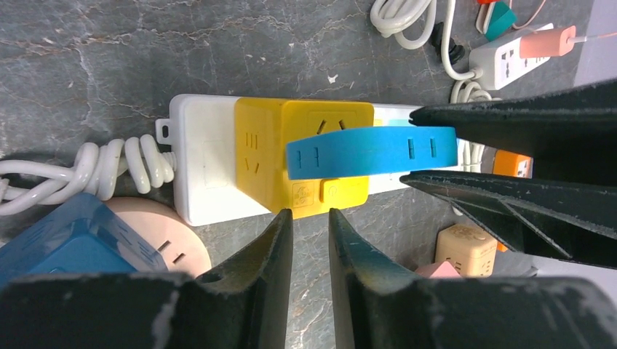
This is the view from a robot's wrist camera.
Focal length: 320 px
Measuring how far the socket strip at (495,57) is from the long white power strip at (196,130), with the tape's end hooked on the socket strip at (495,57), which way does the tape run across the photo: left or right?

left

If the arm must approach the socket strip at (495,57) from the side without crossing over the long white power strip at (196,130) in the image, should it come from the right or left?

right

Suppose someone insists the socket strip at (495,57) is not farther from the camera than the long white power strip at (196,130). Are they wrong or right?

wrong

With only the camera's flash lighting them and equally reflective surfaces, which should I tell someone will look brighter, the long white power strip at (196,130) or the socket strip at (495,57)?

the long white power strip

